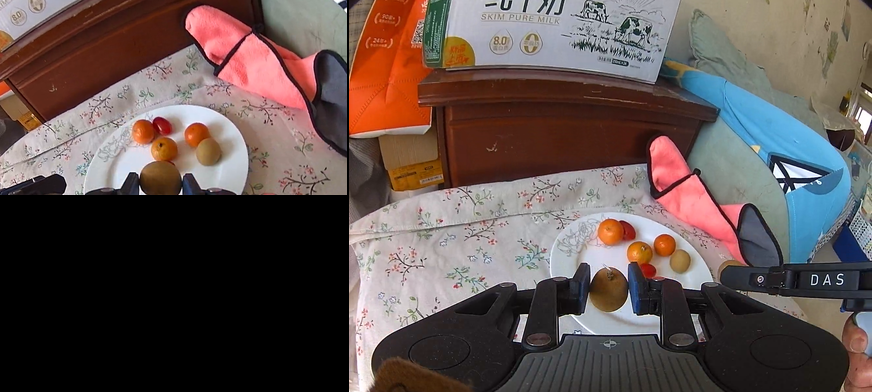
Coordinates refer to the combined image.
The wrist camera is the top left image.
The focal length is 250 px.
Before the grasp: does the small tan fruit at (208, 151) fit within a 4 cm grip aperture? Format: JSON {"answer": true}
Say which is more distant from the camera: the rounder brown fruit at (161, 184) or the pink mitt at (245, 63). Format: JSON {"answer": "pink mitt"}
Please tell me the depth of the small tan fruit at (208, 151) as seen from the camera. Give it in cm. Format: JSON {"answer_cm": 26.3}
